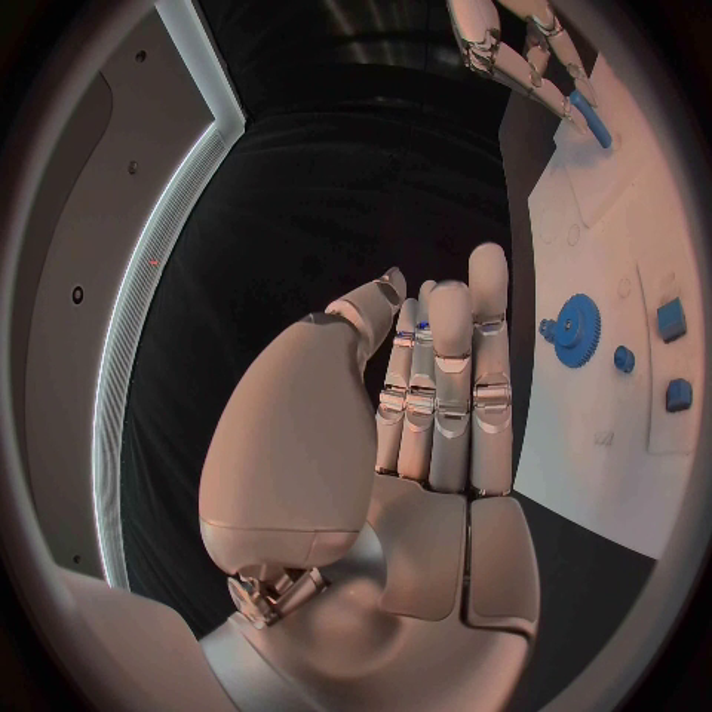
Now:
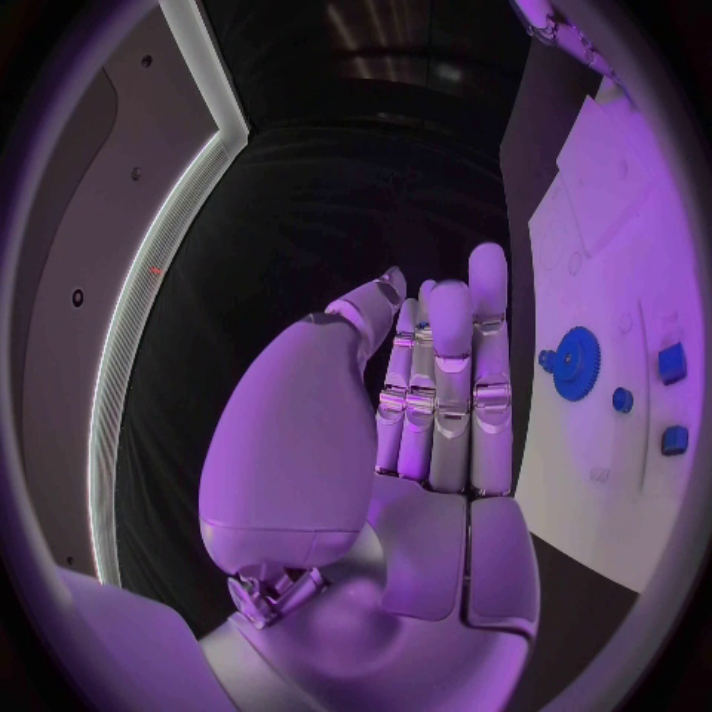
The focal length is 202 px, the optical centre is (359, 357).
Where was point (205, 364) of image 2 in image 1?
[207, 352]
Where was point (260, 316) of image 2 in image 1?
[261, 302]
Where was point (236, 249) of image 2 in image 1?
[236, 238]
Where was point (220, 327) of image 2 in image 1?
[221, 315]
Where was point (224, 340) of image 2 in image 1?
[226, 328]
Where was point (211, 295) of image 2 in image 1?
[212, 285]
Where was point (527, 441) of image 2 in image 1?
[529, 412]
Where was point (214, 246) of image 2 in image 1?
[213, 236]
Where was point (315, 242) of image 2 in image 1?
[315, 227]
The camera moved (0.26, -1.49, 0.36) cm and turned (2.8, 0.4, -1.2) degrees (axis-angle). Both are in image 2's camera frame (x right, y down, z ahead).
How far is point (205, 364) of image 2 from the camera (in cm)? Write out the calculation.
Same point in image 1: (207, 352)
Lens distortion: too large to triangulate
Depth ≈ 65.0 cm
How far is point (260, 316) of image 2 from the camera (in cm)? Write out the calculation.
Same point in image 1: (261, 302)
Lens distortion: too large to triangulate
Depth ≈ 66.3 cm
